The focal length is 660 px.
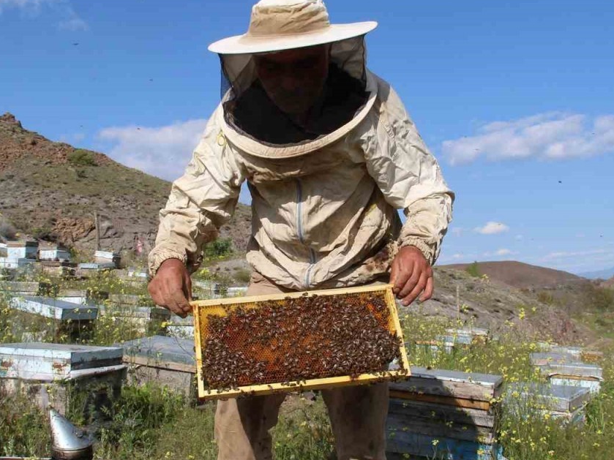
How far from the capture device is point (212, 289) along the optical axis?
11.2 m

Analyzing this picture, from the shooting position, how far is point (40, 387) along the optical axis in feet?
15.0

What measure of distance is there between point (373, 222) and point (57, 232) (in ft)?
117

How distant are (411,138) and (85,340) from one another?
5030 millimetres

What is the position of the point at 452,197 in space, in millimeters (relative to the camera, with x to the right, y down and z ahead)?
(676, -150, 3047)

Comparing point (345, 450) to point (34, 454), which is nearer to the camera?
point (345, 450)

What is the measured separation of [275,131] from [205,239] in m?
0.63

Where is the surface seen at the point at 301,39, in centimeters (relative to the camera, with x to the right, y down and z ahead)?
(-2, -77, 266)

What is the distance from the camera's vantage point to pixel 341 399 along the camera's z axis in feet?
9.68

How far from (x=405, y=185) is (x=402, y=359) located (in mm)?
796

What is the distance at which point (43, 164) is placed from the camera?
1877 inches

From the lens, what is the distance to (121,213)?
3936cm

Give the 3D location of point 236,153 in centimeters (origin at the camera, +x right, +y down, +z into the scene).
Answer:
(-31, -34, 293)

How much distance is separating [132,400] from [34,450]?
1143 mm

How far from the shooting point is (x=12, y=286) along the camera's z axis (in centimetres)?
926

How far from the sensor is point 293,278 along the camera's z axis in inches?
117

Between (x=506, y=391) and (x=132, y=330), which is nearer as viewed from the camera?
(x=506, y=391)

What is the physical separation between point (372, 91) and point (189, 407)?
357 cm

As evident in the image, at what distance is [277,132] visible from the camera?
2.84 meters

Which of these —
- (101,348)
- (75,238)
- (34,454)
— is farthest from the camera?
(75,238)

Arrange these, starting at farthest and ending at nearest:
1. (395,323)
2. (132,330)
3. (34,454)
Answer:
(132,330)
(34,454)
(395,323)

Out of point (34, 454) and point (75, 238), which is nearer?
point (34, 454)

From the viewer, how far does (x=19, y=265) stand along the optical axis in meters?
13.2
